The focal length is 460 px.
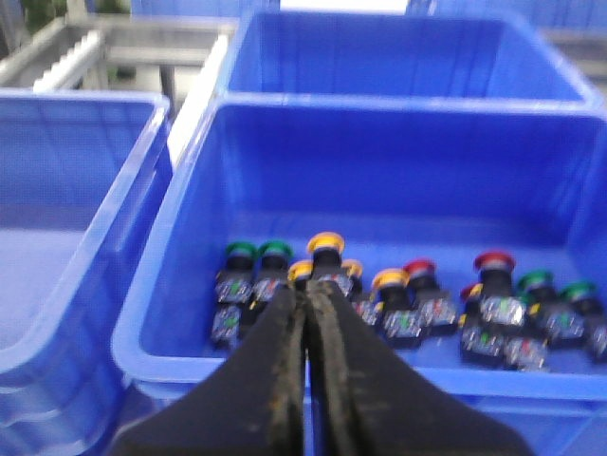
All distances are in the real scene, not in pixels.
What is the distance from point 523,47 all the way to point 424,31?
0.157 m

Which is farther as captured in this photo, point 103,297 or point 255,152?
point 255,152

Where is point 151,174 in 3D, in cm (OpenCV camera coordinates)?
(-14.1, -3.0, 42.9)

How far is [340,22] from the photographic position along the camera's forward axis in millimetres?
759

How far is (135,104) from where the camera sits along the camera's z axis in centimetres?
49.9

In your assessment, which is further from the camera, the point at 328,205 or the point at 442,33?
the point at 442,33

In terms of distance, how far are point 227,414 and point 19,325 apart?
48.1 cm

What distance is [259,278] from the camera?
47.7 cm

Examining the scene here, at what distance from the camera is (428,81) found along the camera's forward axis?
0.807m

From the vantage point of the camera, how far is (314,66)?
0.803 m

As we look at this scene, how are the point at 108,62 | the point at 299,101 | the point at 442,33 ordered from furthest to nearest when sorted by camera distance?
1. the point at 108,62
2. the point at 442,33
3. the point at 299,101

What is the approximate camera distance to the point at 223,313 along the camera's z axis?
44.5cm

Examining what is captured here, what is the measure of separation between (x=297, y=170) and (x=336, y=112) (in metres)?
0.089

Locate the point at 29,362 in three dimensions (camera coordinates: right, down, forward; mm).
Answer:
(-157, 89, 269)

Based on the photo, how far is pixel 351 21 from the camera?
2.486 ft

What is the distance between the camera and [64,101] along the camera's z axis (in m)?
0.501

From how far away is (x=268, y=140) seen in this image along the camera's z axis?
522 mm

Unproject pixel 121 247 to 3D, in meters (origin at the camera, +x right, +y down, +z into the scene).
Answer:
(-0.140, 0.031, 0.360)

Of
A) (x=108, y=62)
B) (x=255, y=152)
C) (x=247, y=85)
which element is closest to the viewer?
(x=255, y=152)

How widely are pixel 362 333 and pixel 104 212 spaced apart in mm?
310

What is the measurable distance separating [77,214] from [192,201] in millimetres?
272

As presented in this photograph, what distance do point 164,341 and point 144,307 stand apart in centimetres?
4.5

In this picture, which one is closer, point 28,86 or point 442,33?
point 442,33
